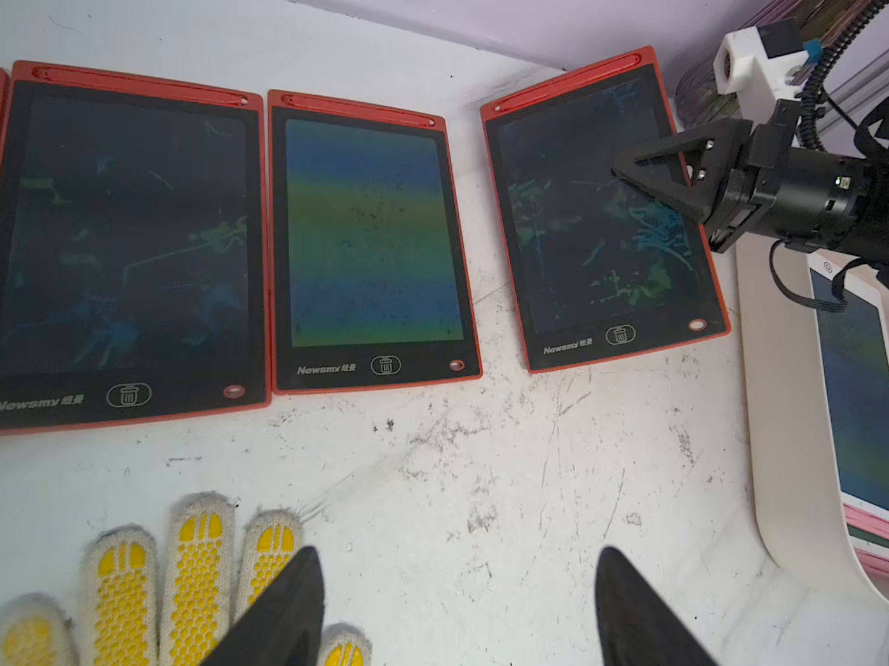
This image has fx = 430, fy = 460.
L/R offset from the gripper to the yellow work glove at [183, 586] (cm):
left 14.6
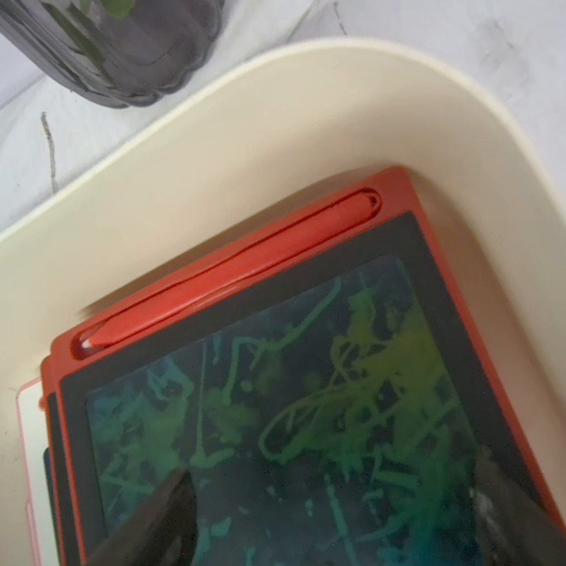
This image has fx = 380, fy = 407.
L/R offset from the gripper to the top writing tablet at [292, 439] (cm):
left 1.2
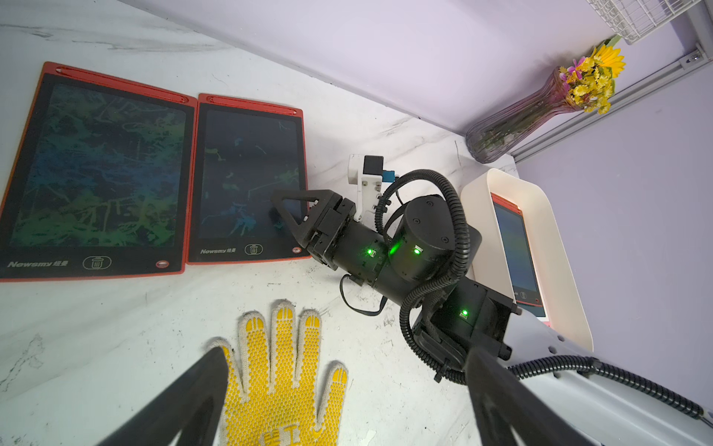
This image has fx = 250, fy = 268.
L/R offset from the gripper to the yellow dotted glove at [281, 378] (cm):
left 8.1
